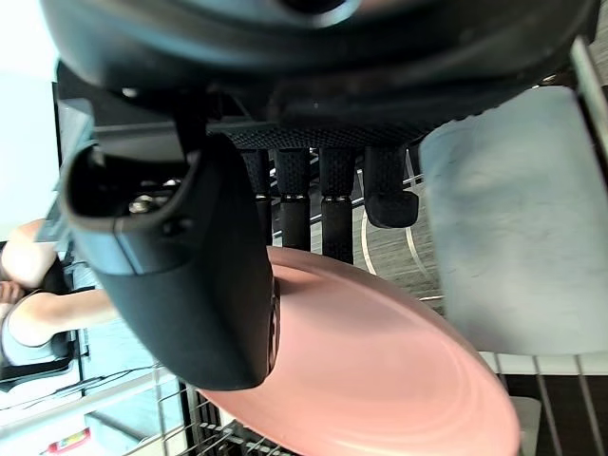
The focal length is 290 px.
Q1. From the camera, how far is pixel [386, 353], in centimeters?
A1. Around 14.0 cm

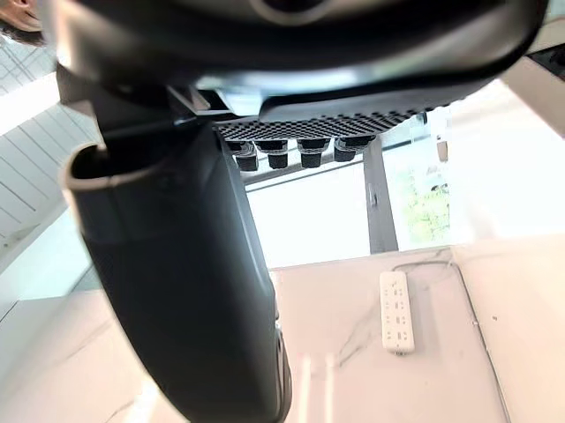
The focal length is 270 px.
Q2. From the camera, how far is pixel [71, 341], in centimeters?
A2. Around 113.5 cm

